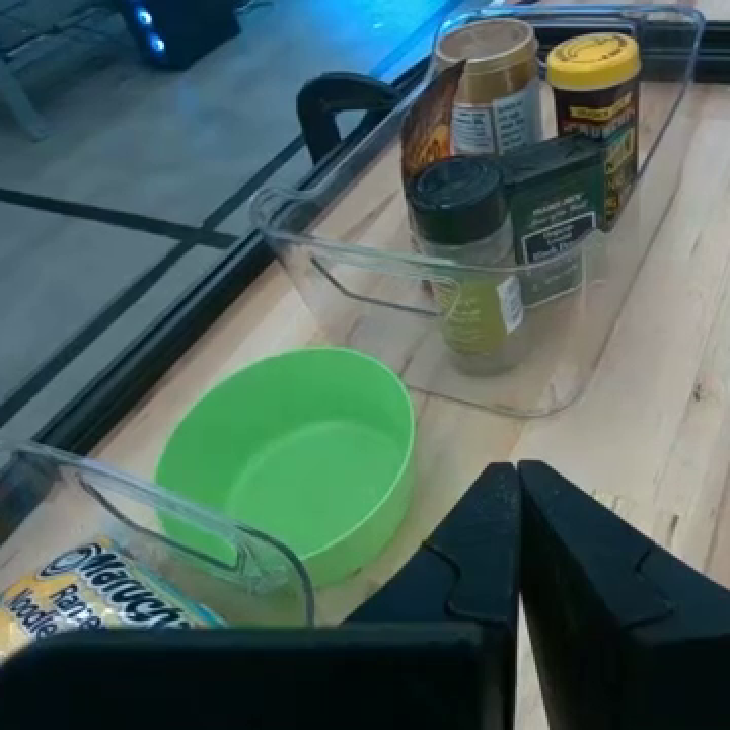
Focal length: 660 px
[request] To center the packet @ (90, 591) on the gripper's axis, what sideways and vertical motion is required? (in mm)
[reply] To line the gripper up with the packet @ (90, 591) in its own frame, it should move 129 millimetres to the left and 81 millimetres down.
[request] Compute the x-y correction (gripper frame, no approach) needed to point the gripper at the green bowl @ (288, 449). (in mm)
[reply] To center the green bowl @ (288, 449) on the tool axis, the gripper moves 102 millimetres to the left and 101 millimetres down.
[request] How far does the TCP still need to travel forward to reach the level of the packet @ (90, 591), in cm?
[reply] For the fingertips to be even with the packet @ (90, 591), the arm must advance 7.5 centimetres.
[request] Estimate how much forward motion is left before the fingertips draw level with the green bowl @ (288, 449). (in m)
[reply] For the fingertips to be even with the green bowl @ (288, 449), the arm must advance 0.214 metres.
